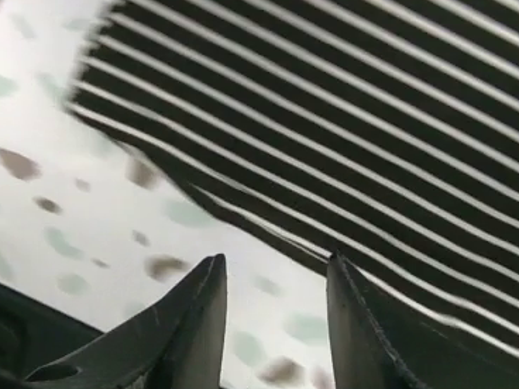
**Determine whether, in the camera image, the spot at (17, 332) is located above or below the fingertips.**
The spot at (17, 332) appears below the fingertips in the camera image.

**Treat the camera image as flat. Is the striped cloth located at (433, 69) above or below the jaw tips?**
The striped cloth located at (433, 69) appears above the jaw tips in the camera image.

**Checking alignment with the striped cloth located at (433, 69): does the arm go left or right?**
Easy: right.

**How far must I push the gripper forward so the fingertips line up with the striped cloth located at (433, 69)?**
Looks like 8.6 cm.

